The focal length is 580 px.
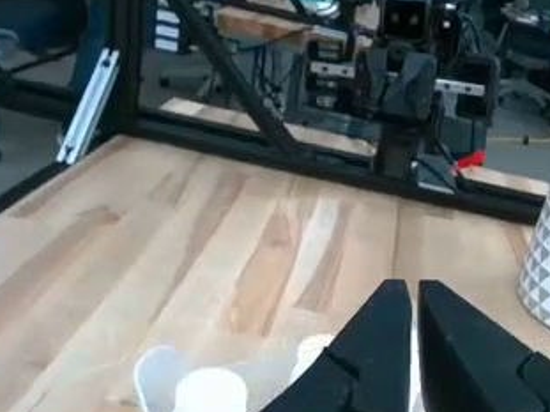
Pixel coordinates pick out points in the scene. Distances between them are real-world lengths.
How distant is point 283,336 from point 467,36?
329mm

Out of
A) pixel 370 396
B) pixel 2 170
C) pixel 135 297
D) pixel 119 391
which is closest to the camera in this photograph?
pixel 370 396

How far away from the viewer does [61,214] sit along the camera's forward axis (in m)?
0.594

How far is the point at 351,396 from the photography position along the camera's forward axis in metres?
0.063

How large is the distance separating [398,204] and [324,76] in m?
0.221

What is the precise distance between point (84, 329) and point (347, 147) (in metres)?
0.465

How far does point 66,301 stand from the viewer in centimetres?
48.0

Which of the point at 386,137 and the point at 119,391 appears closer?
the point at 119,391

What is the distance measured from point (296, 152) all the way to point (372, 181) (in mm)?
109

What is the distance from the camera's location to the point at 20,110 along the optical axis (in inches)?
32.58

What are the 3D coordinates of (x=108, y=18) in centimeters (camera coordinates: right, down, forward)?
(-19.3, -22.3, 72.9)

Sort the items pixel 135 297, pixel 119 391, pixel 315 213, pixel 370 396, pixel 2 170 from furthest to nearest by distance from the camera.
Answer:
pixel 2 170 → pixel 315 213 → pixel 135 297 → pixel 119 391 → pixel 370 396

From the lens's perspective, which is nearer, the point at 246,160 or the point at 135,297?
the point at 135,297

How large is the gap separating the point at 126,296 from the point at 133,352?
6.8 centimetres

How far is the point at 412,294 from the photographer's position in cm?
53.1

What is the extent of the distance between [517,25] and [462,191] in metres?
4.175

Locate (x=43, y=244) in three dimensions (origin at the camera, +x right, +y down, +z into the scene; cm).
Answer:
(-19.9, 3.4, 54.4)

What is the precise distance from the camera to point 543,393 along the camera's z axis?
6.1 centimetres

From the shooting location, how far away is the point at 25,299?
0.474 meters

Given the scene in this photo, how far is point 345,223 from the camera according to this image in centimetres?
66.0

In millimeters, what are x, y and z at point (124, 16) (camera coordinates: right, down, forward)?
(-173, -224, 724)

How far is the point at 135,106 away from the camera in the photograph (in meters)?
0.783

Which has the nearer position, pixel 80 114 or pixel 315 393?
pixel 315 393
